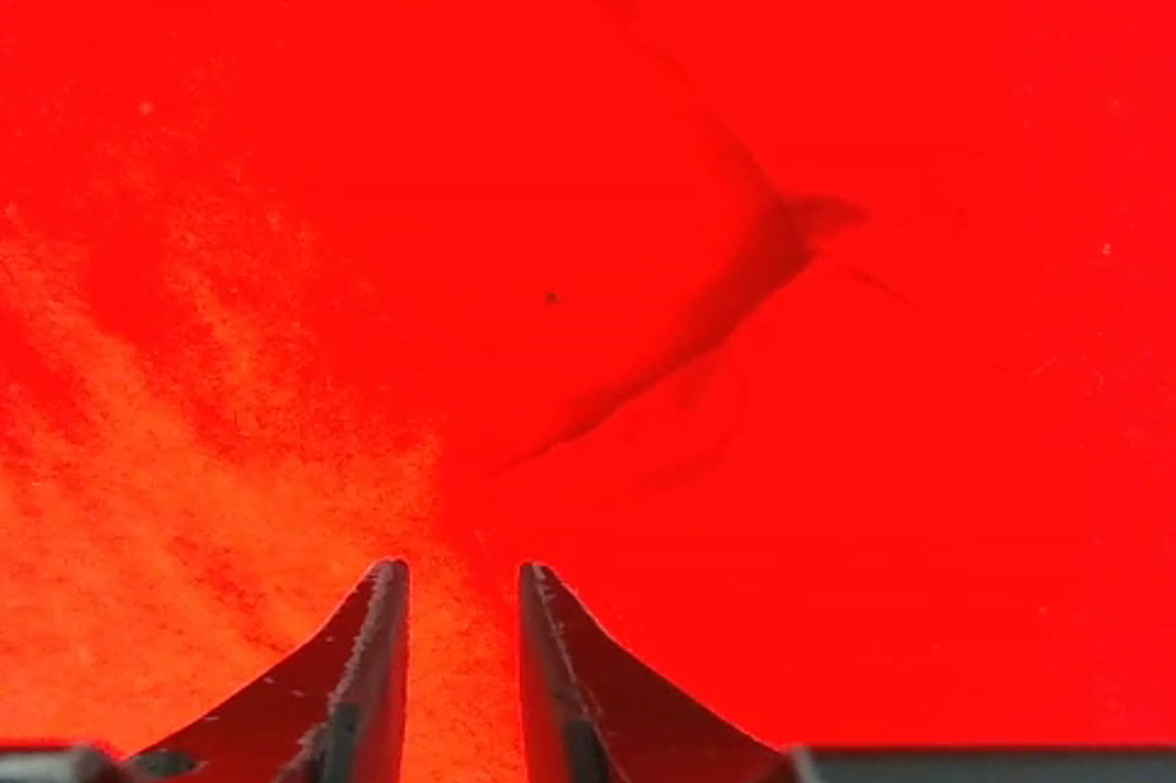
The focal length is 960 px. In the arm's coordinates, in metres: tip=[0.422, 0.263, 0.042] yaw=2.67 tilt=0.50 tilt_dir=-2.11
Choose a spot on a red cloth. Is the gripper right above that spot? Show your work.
Red cloth: at (154, 235)
Going straight down, the gripper lands at: (455, 511)
Gap right in the image ≈ -0.047 m
Gap up in the image ≈ 0.051 m
Image right, in the arm's axes = (cos(yaw), sin(yaw)) = (cos(2.67), sin(2.67)) = (-0.891, 0.454)
Image up, in the arm's axes = (-sin(yaw), cos(yaw)) = (-0.454, -0.891)
Move = gap right × image right + gap up × image up = -0.047 × (-0.891, 0.454) + 0.051 × (-0.454, -0.891) = (0.019, -0.067) m
Target = tip + move = (0.422, 0.263) + (0.019, -0.067) = (0.441, 0.196) m
Distance to move = √(0.019² + (-0.067)²) = 0.070 m
Lined up (within 0.02 m)? 0.070 ≥ 0.02, so no
